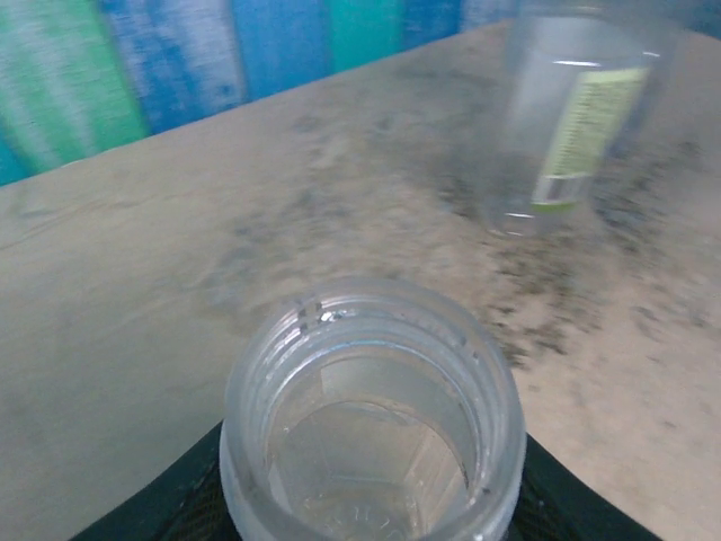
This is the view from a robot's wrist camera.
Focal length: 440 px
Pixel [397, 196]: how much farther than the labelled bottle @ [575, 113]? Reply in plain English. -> That's about 0.104 m.
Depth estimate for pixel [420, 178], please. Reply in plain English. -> About 0.334 m from the camera.
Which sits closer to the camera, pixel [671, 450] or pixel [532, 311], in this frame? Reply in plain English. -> Pixel [671, 450], by the look of it.
